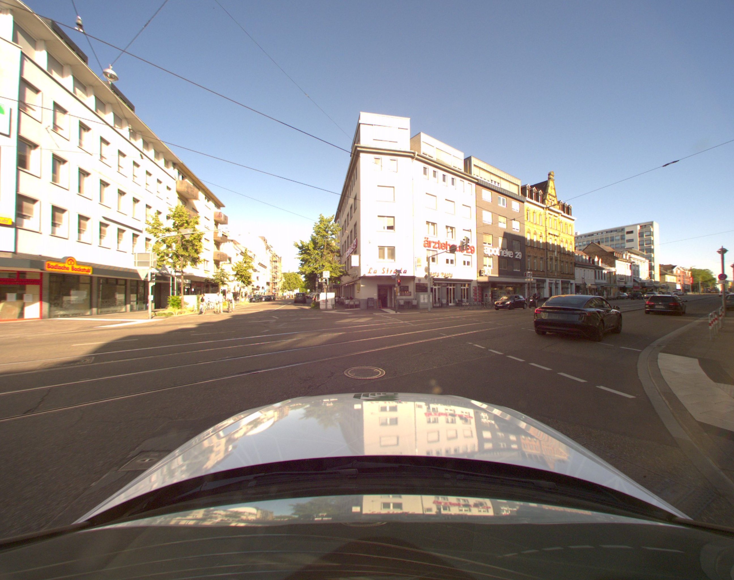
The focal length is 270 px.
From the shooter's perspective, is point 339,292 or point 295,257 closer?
point 295,257

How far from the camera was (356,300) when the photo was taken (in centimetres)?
2986

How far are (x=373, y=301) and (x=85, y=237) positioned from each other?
21917mm

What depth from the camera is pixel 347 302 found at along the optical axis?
29.4 meters

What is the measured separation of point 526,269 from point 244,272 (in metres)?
44.2

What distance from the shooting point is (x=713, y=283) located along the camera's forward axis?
18.0m

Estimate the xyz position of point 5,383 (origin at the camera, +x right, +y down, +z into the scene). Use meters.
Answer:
(-6.02, 1.54, 4.51)

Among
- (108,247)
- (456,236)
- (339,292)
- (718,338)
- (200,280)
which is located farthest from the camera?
(339,292)

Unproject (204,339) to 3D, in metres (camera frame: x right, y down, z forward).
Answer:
(-5.39, 1.64, 8.85)

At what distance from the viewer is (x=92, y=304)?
754 inches

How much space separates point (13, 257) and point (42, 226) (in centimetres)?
243

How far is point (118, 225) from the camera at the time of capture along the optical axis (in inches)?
859

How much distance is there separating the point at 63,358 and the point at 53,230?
16443mm

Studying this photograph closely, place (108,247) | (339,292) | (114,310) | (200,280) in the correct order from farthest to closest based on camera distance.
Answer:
(339,292) > (200,280) > (114,310) > (108,247)

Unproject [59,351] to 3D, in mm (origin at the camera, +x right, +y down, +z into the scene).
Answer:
(-8072, 1601, 7078)

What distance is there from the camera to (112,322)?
50.8ft

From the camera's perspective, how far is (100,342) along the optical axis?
8.46m

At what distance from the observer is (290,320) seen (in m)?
15.6

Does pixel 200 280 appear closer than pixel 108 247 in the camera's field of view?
No

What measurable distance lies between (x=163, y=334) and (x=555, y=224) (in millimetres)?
58280

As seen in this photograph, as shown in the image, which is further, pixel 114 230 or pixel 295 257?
pixel 295 257

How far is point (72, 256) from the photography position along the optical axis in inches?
694

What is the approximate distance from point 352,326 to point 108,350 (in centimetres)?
812
